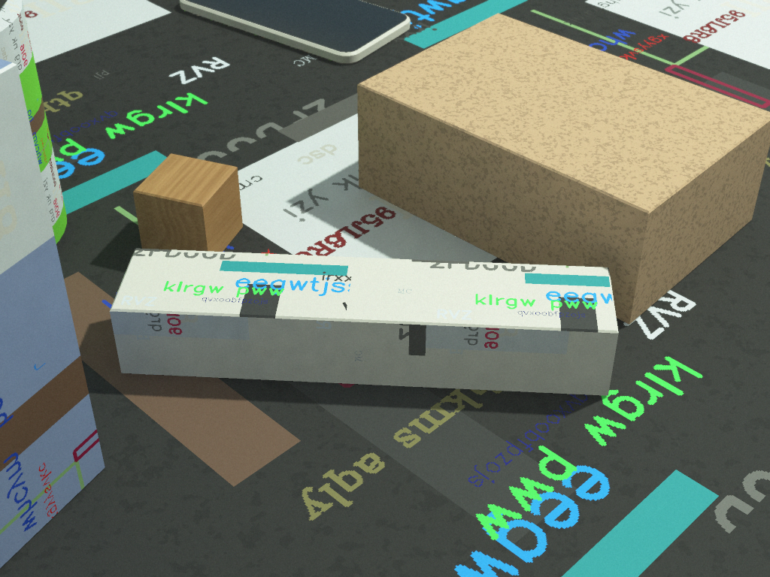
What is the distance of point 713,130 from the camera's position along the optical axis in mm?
534

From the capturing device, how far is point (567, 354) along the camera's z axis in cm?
46.9

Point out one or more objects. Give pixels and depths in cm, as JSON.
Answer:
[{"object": "cube", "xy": [189, 205], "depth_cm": 53.3}]

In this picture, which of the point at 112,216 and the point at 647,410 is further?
the point at 112,216

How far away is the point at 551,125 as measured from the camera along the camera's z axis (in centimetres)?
53.8

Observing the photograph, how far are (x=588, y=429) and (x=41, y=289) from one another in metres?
0.224

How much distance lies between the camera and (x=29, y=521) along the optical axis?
417 mm

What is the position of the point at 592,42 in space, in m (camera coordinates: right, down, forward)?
(0.137, -0.162, 0.748)

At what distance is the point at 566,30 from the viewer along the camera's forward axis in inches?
30.00

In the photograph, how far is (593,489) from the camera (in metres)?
0.441

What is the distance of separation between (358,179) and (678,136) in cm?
17.5

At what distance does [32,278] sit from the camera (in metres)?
0.377

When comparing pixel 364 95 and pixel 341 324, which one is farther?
pixel 364 95

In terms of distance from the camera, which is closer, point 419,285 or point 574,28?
point 419,285

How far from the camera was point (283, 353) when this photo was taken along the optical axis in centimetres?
47.9

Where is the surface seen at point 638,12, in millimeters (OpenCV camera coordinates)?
(175, -191, 785)

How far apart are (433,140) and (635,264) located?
0.388 ft

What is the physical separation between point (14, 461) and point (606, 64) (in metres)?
0.356
